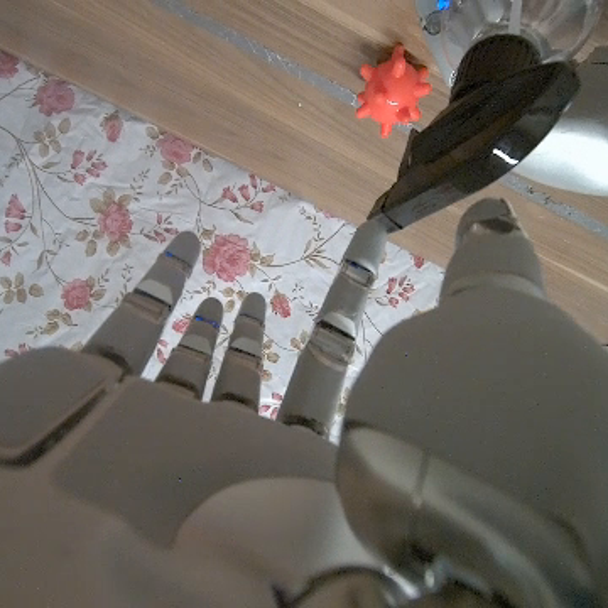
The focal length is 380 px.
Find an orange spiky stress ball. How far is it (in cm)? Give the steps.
Pixel: (392, 88)
Opposite edges: (362, 65), (418, 117)
Size in pixels = sqrt((418 - 362)^2 + (117 - 65)^2) = 76 px
Real size: about 6.6 cm
Distance from the camera = focal length * real size / size in pixels = 380 * 6.6 / 76 = 33.0 cm
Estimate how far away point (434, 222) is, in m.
0.573
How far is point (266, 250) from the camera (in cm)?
66.4
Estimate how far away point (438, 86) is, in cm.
36.0
